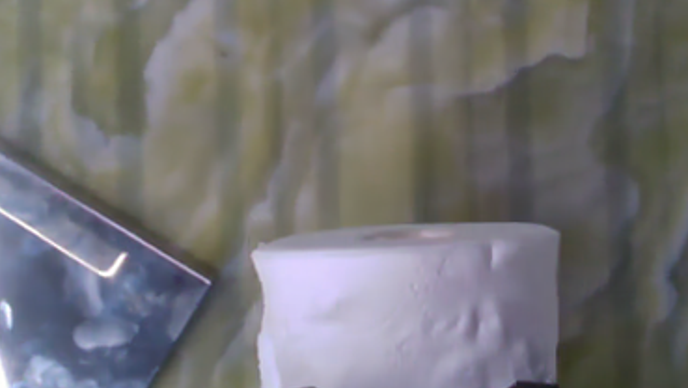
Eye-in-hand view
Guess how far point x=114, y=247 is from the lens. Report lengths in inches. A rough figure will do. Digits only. 14
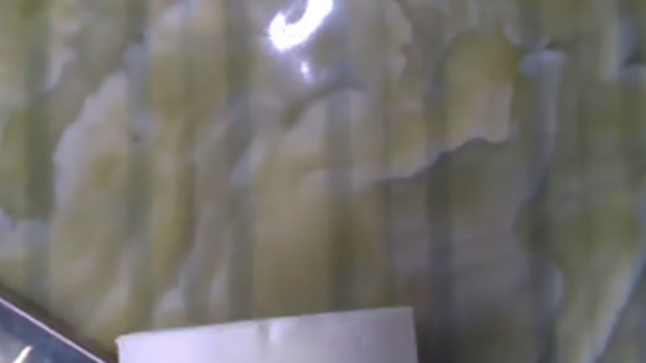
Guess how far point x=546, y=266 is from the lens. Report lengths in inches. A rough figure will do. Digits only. 13
